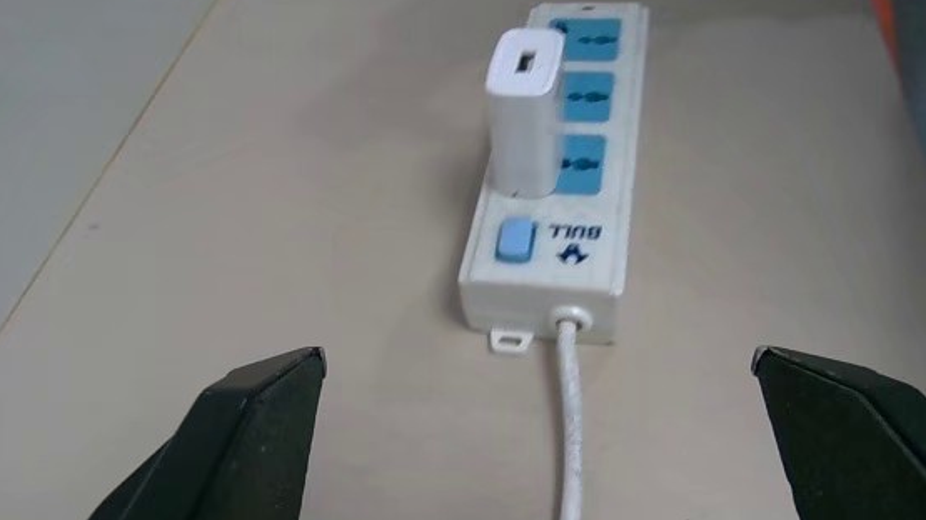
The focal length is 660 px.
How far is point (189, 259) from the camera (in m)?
0.283
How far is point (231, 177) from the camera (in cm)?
30.8
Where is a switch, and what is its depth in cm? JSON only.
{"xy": [518, 229], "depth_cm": 22.9}
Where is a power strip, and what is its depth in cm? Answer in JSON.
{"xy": [544, 262], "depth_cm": 22.6}
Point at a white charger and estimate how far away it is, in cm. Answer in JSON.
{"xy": [529, 54], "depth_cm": 21.8}
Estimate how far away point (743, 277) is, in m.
0.248
